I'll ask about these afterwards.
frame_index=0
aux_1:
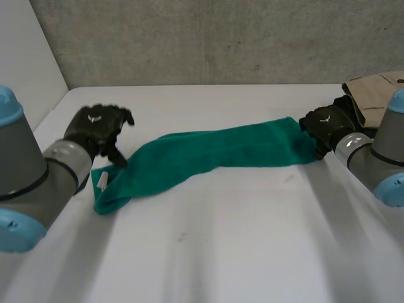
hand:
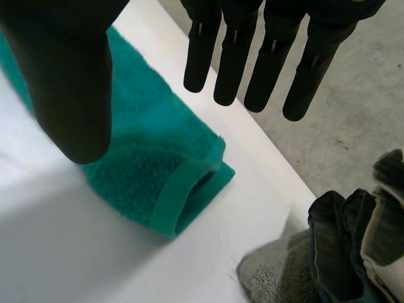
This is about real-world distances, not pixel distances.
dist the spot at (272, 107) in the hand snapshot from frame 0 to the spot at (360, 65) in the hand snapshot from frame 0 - 6.9 inches.
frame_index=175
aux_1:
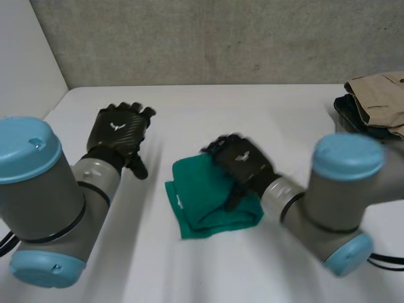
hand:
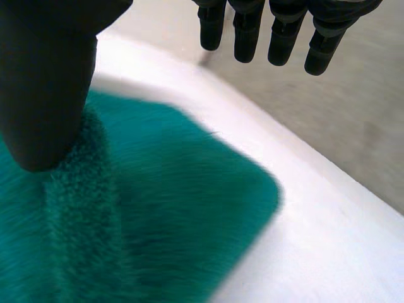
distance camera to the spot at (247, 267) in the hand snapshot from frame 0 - 8.5 inches.
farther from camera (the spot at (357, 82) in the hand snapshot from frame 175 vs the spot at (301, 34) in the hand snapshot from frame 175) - The spot at (301, 34) in the hand snapshot from frame 175.
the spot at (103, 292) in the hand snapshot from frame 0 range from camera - 5.5 inches.
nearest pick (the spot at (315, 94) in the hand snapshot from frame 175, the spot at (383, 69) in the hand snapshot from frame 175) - The spot at (383, 69) in the hand snapshot from frame 175.
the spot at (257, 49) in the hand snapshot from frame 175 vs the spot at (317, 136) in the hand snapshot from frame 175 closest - The spot at (317, 136) in the hand snapshot from frame 175.
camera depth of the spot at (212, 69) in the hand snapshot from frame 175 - 35.1 inches.
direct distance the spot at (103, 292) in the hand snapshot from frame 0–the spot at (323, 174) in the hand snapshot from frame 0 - 19.7 inches.
